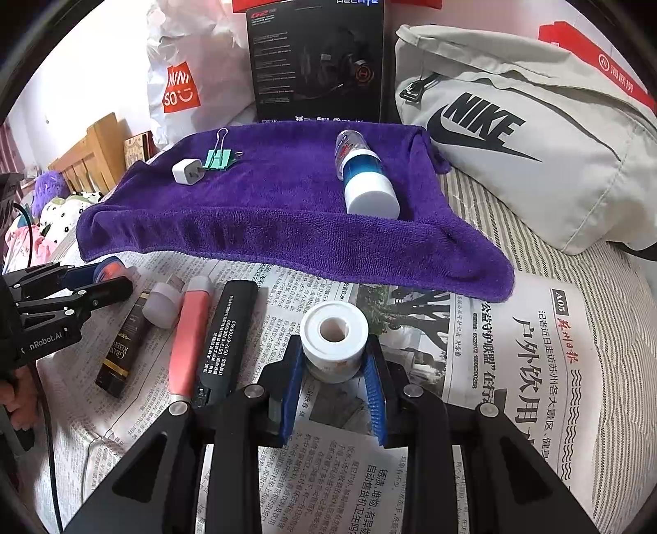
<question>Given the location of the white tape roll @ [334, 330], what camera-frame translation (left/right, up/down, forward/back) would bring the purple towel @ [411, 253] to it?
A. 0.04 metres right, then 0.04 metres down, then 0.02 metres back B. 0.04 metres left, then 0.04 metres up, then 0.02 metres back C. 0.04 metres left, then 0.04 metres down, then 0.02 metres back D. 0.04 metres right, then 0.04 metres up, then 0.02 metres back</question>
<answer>C</answer>
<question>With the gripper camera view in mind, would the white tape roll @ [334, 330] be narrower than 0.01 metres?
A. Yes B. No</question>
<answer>B</answer>
